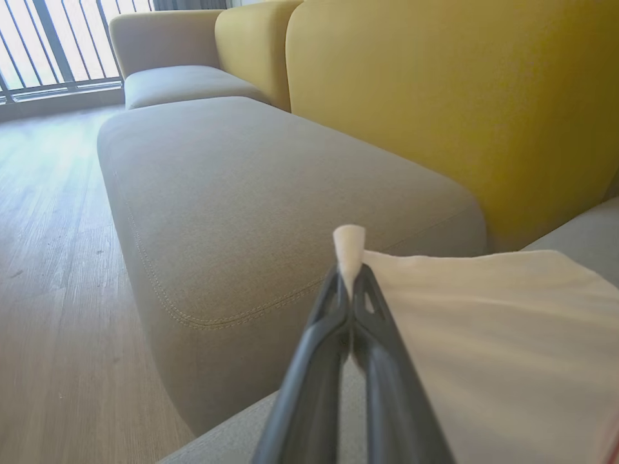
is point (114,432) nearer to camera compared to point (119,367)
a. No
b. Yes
b.
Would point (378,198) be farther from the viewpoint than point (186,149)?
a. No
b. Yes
a.
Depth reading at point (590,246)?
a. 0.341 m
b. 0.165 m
a.
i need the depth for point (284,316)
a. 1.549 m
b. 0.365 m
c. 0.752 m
b.
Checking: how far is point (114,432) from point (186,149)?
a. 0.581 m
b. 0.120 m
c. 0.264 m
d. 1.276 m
a.
